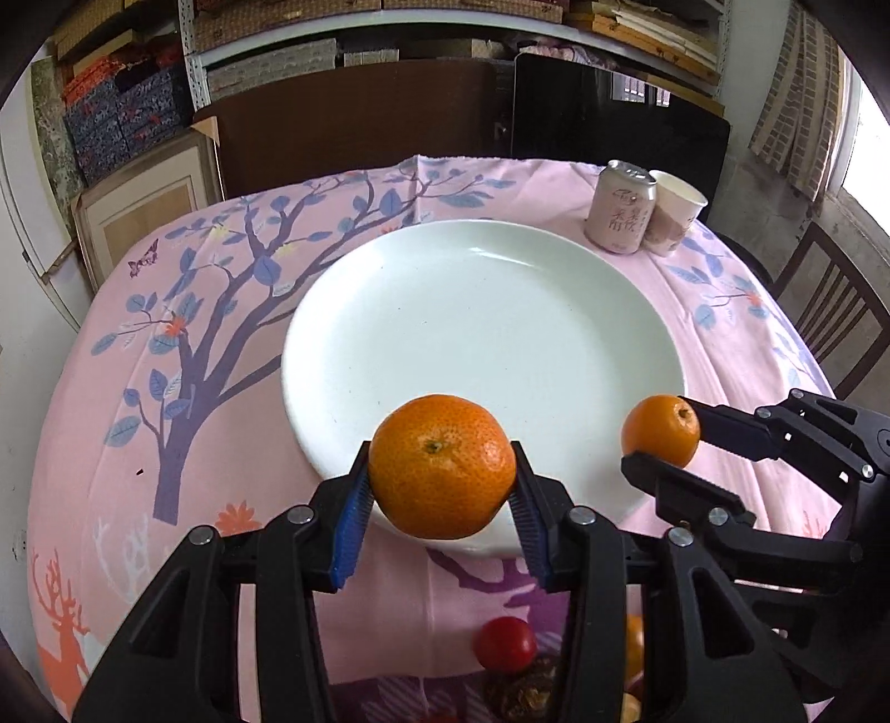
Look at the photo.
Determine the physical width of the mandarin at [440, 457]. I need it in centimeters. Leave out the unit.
4.4
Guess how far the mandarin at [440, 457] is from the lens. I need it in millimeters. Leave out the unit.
89
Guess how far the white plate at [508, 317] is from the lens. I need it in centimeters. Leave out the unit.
24.4
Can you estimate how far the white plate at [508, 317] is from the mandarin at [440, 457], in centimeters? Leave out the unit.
17.4
